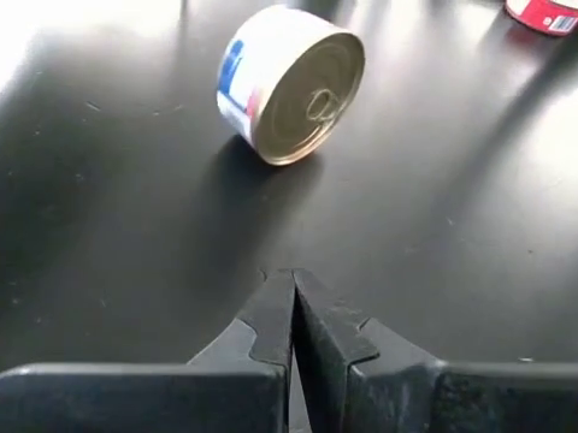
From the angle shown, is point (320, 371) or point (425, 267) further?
point (425, 267)

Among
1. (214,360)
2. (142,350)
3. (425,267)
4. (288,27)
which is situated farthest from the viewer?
(425,267)

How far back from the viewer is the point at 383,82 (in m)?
0.344

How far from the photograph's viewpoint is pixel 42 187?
0.673 ft

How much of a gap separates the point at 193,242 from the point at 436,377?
182mm

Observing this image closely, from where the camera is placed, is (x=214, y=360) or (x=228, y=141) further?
(x=228, y=141)

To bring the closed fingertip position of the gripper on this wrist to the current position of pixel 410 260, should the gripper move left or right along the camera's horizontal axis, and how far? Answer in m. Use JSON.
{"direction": "right", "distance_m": 0.070}

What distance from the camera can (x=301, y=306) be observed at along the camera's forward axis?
0.086 metres

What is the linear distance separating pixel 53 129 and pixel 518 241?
12.12 inches

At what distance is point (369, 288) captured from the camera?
0.218m

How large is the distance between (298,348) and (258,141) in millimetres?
148

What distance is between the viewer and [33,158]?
0.215m

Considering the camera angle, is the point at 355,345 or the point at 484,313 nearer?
the point at 355,345

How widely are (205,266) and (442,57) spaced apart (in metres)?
0.331

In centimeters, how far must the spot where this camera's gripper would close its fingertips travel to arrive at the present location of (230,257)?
10.3

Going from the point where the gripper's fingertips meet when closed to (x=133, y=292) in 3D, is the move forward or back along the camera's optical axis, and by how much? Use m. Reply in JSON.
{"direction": "forward", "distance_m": 0.074}

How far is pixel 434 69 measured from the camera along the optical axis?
1.241ft

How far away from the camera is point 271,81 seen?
0.647 feet

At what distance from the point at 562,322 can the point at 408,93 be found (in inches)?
8.12

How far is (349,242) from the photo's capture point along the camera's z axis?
0.233m

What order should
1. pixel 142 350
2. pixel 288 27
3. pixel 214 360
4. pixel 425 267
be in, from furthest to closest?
1. pixel 425 267
2. pixel 288 27
3. pixel 142 350
4. pixel 214 360

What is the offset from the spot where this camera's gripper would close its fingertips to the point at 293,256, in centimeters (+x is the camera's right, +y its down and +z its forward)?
(0.0, 0.2, 10.8)

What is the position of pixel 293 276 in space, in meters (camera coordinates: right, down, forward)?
(0.001, 0.015, 0.100)

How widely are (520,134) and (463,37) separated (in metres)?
0.150

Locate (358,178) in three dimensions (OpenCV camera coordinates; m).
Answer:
(0.046, -0.025, 0.267)

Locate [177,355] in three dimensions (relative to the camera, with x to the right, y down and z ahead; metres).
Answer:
(-0.051, 0.063, 0.172)

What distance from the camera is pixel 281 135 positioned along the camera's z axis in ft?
0.754
